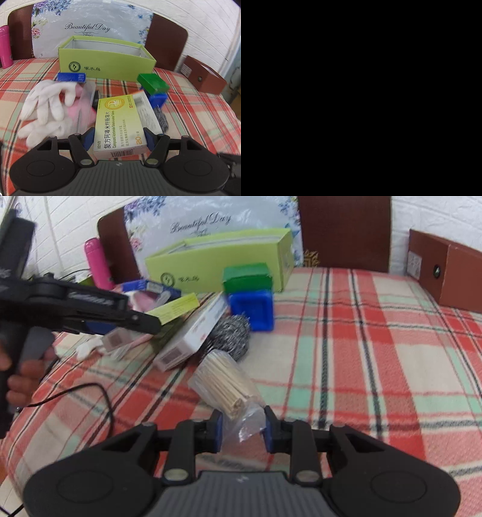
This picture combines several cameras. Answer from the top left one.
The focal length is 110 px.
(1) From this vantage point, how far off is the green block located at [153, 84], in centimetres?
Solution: 23.6 cm.
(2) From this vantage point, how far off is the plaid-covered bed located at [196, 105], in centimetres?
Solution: 35.4 cm.
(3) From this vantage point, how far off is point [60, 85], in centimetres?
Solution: 19.0 cm.
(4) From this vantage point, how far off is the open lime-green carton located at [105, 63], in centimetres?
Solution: 29.4 cm.
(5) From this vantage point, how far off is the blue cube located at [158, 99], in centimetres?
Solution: 25.2 cm.
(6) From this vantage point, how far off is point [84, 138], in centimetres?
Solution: 10.7 cm.
